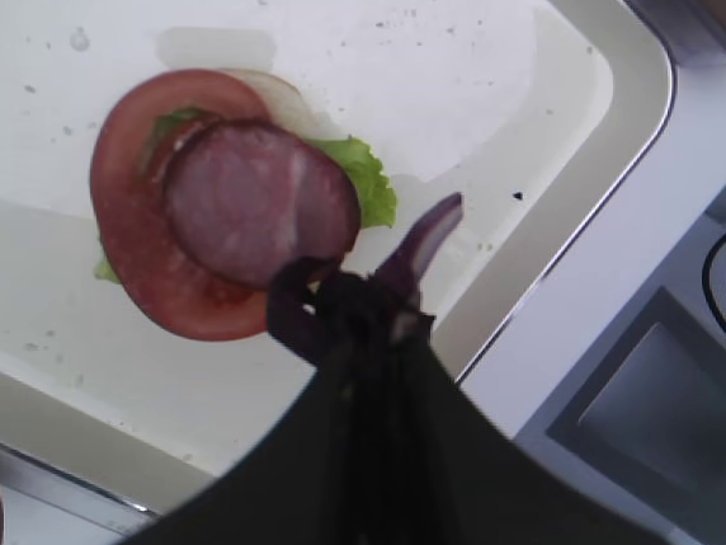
What is the depth value of the spot at pixel 675,61? I need it in cm.
Roughly 24.6 centimetres.

Work out how far the spot at pixel 367,370 is from the camera's viewpoint. I need it in cm.
Roughly 10.8 centimetres.

What's the distance between the spot at pixel 347,343 and the spot at pixel 534,402? I need it in cm.
Roughly 20.2 centimetres.

